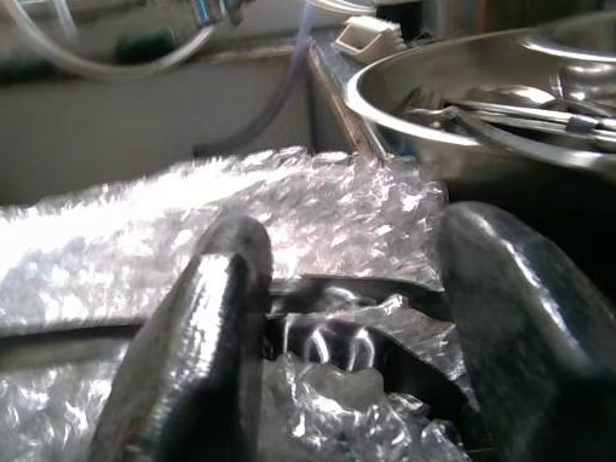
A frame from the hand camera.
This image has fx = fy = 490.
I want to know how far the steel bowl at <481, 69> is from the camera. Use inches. 9.3in
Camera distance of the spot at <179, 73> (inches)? 20.2in
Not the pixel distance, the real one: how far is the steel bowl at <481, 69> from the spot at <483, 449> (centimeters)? 20.3cm
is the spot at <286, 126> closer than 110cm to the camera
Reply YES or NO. YES
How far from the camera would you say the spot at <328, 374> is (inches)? 3.4in
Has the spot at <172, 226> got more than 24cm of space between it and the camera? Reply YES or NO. NO
